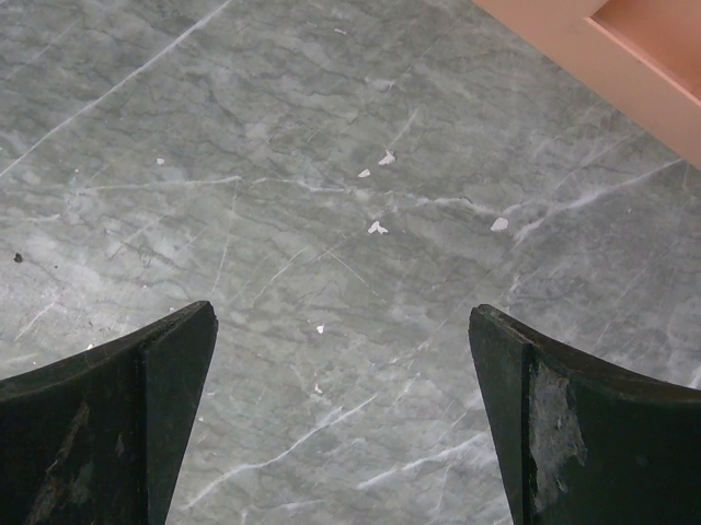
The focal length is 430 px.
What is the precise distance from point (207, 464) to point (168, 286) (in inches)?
4.24

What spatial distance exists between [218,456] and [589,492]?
22.7 centimetres

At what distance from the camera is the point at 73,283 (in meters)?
0.246

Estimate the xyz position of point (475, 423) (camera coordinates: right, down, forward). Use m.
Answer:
(0.071, 0.099, 0.259)

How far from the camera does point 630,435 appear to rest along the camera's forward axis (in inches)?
2.60

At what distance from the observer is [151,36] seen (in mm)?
245

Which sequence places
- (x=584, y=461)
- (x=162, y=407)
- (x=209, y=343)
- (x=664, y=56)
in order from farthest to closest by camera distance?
1. (x=664, y=56)
2. (x=209, y=343)
3. (x=162, y=407)
4. (x=584, y=461)

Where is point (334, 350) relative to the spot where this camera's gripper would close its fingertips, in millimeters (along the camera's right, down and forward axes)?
(-11, 37, 104)

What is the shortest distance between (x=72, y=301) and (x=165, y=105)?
0.411ft

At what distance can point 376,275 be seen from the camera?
0.254 m

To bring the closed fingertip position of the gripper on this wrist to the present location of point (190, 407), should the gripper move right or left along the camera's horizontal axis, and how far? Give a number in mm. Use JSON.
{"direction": "left", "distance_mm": 46}

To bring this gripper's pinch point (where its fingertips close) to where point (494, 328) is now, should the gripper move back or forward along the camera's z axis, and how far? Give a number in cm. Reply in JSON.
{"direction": "back", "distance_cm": 2.4}

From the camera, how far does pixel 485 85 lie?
0.834 ft

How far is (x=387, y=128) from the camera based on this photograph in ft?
0.828

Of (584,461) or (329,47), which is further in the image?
(329,47)

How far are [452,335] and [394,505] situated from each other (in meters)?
0.109

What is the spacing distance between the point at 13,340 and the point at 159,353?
20.7cm

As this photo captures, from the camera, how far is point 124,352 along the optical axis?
93mm

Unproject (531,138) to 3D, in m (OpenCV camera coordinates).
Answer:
(0.103, -0.072, 0.256)

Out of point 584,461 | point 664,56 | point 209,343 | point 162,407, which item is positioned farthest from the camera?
point 664,56

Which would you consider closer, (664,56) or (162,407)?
(162,407)

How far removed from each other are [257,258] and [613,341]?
0.726ft

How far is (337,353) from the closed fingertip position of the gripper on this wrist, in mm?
112

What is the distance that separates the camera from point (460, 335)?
0.844 feet

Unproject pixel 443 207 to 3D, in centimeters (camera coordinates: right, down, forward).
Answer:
(5.0, -3.1, 25.5)

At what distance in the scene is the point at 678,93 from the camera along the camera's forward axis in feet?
0.720
